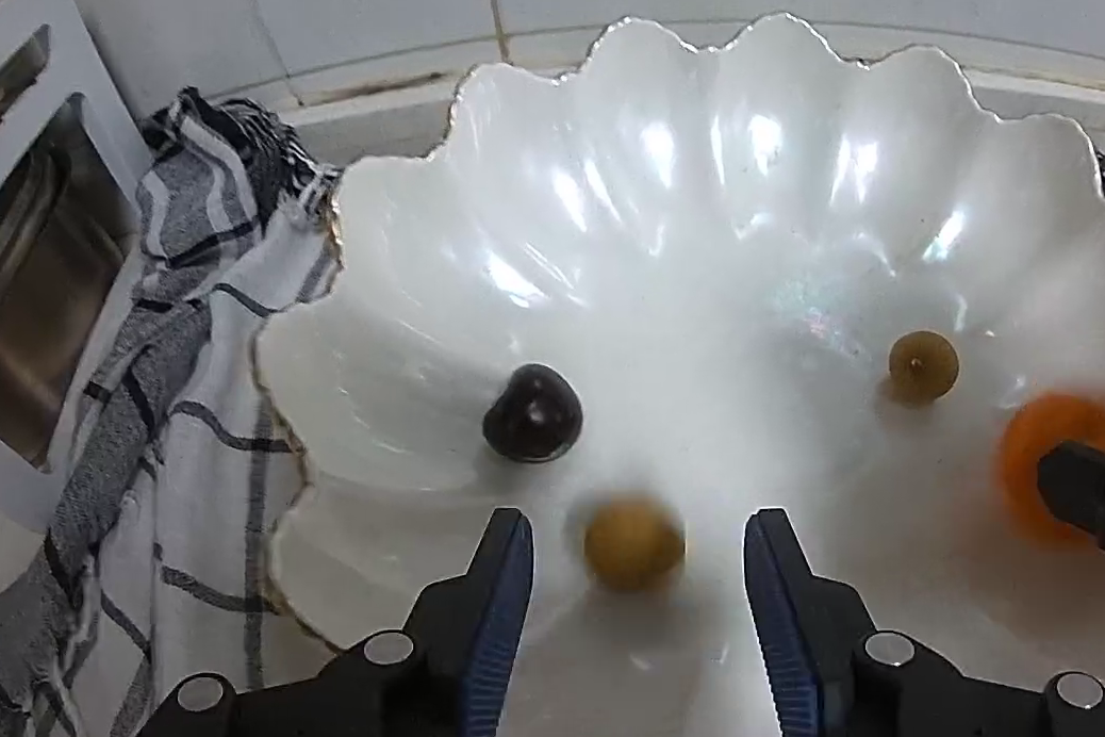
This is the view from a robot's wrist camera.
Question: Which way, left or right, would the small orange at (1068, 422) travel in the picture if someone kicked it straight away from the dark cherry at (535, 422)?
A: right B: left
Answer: A

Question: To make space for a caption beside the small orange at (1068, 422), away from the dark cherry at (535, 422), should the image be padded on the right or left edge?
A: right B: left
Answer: A

